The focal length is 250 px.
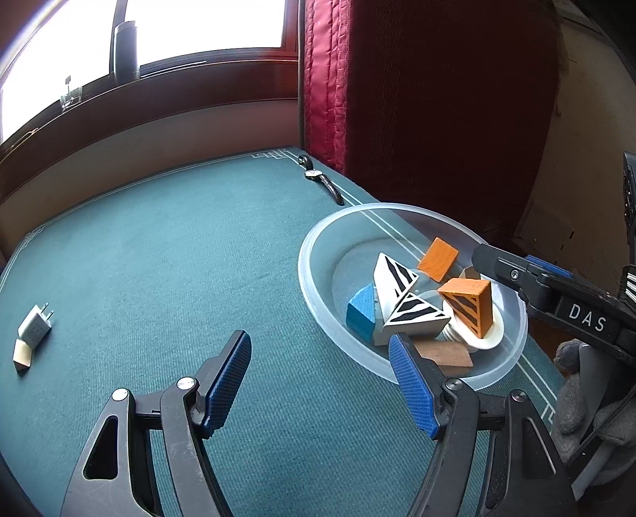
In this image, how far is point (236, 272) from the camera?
0.757 ft

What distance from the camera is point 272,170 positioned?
42.8 centimetres

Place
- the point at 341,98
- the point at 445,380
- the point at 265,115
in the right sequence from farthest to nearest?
the point at 265,115 → the point at 341,98 → the point at 445,380

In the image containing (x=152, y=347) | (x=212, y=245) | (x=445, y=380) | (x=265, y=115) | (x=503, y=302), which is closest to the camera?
(x=445, y=380)

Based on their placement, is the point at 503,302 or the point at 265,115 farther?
the point at 265,115

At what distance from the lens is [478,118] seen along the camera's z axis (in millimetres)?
464

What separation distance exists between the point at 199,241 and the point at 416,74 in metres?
0.477

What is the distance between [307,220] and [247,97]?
0.410m

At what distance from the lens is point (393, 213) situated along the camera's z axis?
0.289 metres

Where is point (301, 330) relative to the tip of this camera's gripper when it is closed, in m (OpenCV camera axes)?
(-0.013, 0.014, 0.059)

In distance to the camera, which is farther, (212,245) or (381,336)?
(212,245)

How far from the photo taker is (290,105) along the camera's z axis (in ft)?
1.706

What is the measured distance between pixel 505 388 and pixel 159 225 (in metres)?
0.436

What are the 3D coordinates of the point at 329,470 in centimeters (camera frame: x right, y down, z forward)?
(0.7, 12.3, 11.2)

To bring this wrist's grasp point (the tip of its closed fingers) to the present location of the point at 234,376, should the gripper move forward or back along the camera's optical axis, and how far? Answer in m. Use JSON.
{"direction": "back", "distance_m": 0.041}

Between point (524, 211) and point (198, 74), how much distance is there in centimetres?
205.0

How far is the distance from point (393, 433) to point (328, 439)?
4.3cm

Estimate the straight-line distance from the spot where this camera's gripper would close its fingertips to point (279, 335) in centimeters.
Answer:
6.4

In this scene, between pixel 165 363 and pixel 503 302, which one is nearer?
pixel 165 363

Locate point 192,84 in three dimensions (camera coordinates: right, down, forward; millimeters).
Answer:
(-282, -416, 377)

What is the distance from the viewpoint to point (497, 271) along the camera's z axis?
0.369 feet

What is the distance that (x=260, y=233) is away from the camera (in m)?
0.279

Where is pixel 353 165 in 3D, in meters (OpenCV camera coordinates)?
(0.064, -0.191, 0.417)

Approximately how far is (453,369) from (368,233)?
185 millimetres

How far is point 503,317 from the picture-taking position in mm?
194

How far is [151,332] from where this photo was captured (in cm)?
17.0

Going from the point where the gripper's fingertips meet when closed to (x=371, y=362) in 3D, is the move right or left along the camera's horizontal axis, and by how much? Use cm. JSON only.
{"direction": "right", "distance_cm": 3.2}
